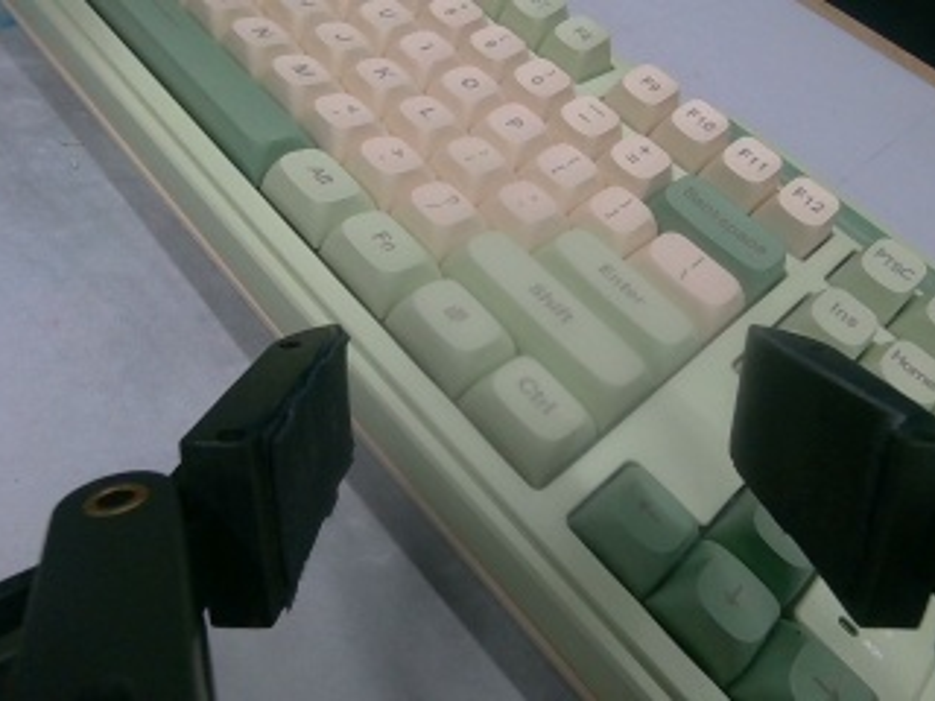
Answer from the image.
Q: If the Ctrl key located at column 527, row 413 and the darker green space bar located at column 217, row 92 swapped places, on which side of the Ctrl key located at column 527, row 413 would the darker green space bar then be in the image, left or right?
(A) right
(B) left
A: A
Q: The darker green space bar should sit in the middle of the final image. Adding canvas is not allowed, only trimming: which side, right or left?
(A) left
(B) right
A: B
